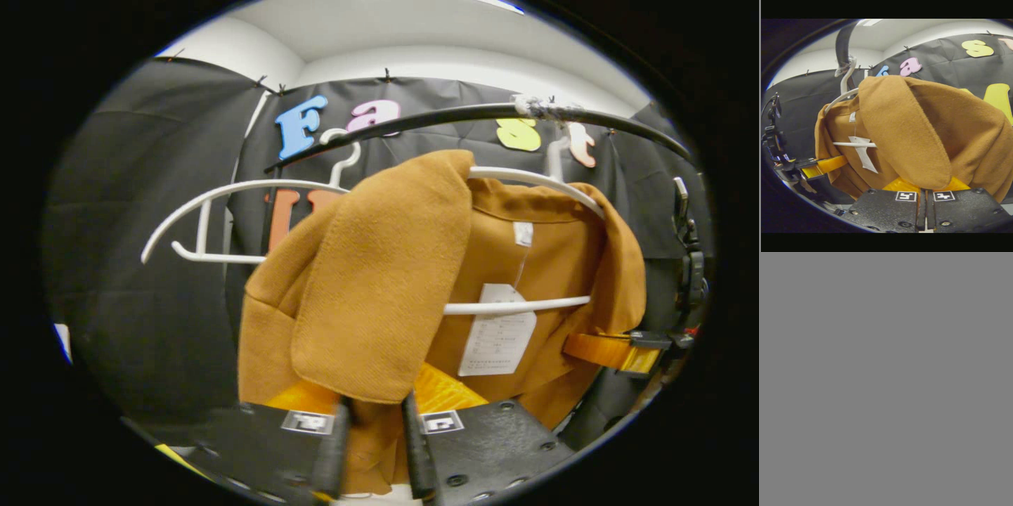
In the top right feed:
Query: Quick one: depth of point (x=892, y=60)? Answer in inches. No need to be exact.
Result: Close to 32 in.
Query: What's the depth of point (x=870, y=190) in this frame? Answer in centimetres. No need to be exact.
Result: Estimated at 7 cm.
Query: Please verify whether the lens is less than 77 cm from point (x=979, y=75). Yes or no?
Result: yes
